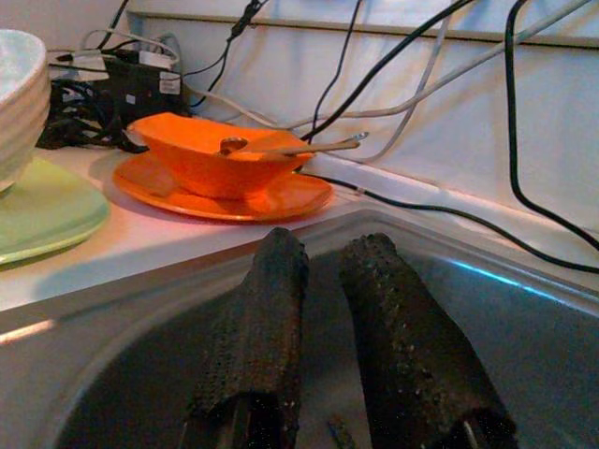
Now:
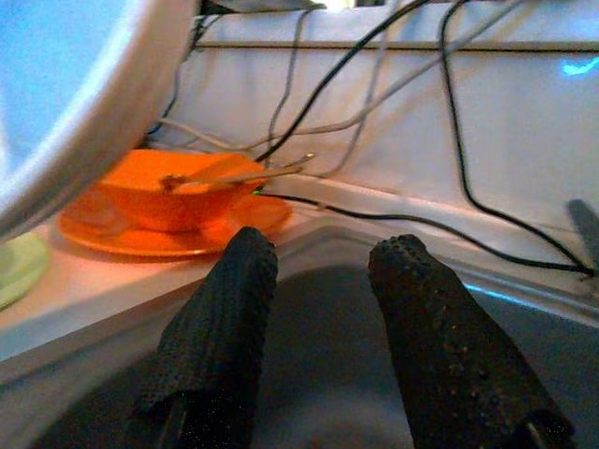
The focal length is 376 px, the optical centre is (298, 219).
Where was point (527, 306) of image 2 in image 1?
[565, 306]
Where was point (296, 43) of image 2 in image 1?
[352, 26]
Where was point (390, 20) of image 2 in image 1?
[453, 7]
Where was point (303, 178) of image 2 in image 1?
[343, 162]
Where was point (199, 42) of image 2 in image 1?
[254, 18]
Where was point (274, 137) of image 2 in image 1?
[319, 118]
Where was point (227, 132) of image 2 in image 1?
[271, 110]
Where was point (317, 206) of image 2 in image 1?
[356, 190]
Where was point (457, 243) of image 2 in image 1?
[494, 239]
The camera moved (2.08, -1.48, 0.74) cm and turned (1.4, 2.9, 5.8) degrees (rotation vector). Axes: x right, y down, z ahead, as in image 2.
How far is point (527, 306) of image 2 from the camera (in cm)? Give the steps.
Same point in image 1: (565, 306)
Lens distortion: small
Corrected for the turn = (565, 306) rotated by (-1.4, -2.9, -5.8) degrees = (546, 287)
Disparity in x = 546 - 527 = 19 px
Pixels from centre = 546 - 298 = 248 px
Depth = (focal length * move right - pixels from centre * move ahead) / disparity = (376 * 2.08 - 248 * 0.74) / 19 = (782.08 - 183.52) / 19 = 598.56 / 19 = 31.5 cm
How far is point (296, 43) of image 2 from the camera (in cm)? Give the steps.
Same point in image 1: (352, 26)
Lens distortion: small
Corrected for the turn = (352, 26) rotated by (-1.4, -2.9, -5.8) degrees = (313, 35)
Disparity in x = 313 - 296 = 17 px
Pixels from centre = 313 - 298 = 15 px
Depth = (focal length * move right - pixels from centre * move ahead) / disparity = (376 * 2.08 - 15 * 0.74) / 17 = (782.08 - 11.1) / 17 = 770.98 / 17 = 45.4 cm
